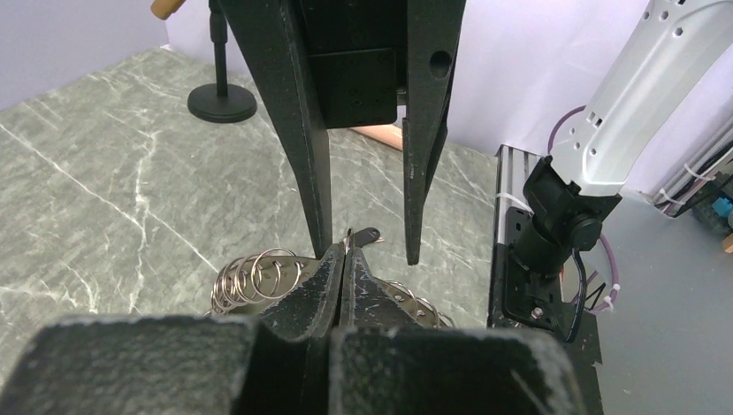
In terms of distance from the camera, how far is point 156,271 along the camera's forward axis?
0.393 meters

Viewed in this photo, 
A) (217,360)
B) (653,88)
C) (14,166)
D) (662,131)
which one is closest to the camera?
(217,360)

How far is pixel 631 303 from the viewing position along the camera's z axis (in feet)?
1.588

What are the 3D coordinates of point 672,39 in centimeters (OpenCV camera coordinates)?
(23.5, -12.9, 29.2)

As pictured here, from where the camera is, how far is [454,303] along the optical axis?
43.6 cm

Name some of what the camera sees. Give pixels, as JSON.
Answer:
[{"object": "rings", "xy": [255, 276]}]

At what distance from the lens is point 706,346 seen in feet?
1.498

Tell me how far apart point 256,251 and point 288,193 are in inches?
4.29

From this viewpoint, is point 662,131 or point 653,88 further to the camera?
point 662,131

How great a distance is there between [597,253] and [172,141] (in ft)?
2.073

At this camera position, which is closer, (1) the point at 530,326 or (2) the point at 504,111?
(1) the point at 530,326

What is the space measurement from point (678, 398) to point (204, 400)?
21.03 inches

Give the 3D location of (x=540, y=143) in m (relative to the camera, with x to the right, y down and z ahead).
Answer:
(0.321, -0.117, 0.704)

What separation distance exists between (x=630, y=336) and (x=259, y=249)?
44.6 cm

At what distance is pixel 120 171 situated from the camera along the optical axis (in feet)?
1.596

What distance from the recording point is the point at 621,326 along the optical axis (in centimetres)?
45.4

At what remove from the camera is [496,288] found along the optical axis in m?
0.458

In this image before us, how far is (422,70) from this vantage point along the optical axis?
13.5 centimetres
